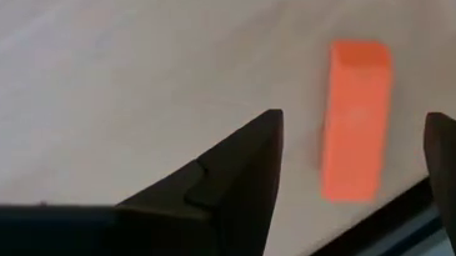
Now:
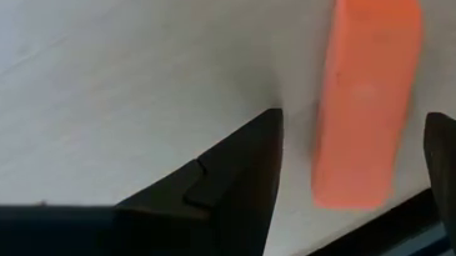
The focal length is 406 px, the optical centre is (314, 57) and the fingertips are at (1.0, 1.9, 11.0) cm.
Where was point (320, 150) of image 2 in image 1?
[325, 161]
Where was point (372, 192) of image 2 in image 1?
[367, 188]
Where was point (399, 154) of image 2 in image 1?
[385, 158]
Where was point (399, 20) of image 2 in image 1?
[372, 64]
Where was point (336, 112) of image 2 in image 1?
[333, 133]
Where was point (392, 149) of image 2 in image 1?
[380, 155]
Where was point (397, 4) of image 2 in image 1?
[371, 53]
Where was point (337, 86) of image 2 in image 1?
[333, 115]
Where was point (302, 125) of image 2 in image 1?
[310, 146]
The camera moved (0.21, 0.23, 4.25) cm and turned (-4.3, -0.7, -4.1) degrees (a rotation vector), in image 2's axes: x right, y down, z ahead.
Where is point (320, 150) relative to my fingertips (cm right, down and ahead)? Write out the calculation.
Same point in image 1: (325, 161)
Lens distortion: small
Corrected for the turn = (325, 161) rotated by (4.3, 0.7, 4.1) degrees = (323, 130)
Parallax in y = 130 − 150 = -20 px
Pixels from centre = 130 − 57 = 73 px
Depth = (focal length × move down − pixels from centre × move ahead) ÷ parallax = (406 × 0.23 − 73 × 4.25) ÷ (-20) = (93.38 − 310.25) ÷ (-20) = -216.87 ÷ (-20) = 10.8 cm
Right of the camera = (x − centre x) × depth ÷ focal length = (320 − 314) × 10.8 ÷ 406 = 0.2 cm
Down from the camera = (y − centre y) × depth ÷ focal length = (150 − 57) × 10.8 ÷ 406 = 2.5 cm
Offset = (right, down, depth) − fingertips = (0.2, 2.5, 10.8) − (1.0, 1.9, 11.0) = (-0.8, 0.6, -0.2) cm
Between the fingers? yes
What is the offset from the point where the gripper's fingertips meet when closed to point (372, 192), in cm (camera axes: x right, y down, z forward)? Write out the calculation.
Same point in image 1: (367, 188)
Lens distortion: small
Corrected for the turn = (367, 188) rotated by (4.3, 0.7, 4.1) degrees = (363, 159)
Parallax in y = 159 − 192 = -33 px
Pixels from centre = 159 − 57 = 102 px
Depth = (focal length × move down − pixels from centre × move ahead) ÷ parallax = (406 × 0.23 − 102 × 4.25) ÷ (-33) = (93.38 − 433.5) ÷ (-33) = -340.12 ÷ (-33) = 10.3 cm
Right of the camera = (x − centre x) × depth ÷ focal length = (372 − 314) × 10.3 ÷ 406 = 1.5 cm
Down from the camera = (y − centre y) × depth ÷ focal length = (192 − 57) × 10.3 ÷ 406 = 3.4 cm
Offset = (right, down, depth) − fingertips = (1.5, 3.4, 10.3) − (1.0, 1.9, 11.0) = (0.5, 1.5, -0.7) cm
Between the fingers? maybe
